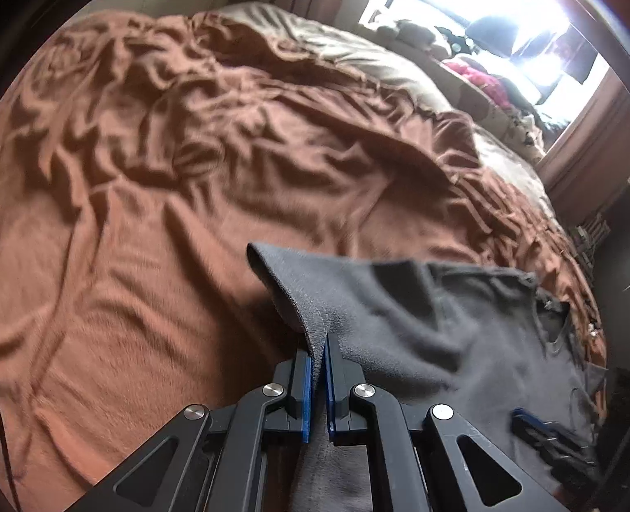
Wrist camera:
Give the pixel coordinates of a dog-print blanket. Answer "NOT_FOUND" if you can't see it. NOT_FOUND
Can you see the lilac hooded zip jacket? No
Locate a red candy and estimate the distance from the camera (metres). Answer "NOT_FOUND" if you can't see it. NOT_FOUND
Locate the rumpled brown blanket with one point. Answer "NOT_FOUND" if you can't see it. (170, 194)
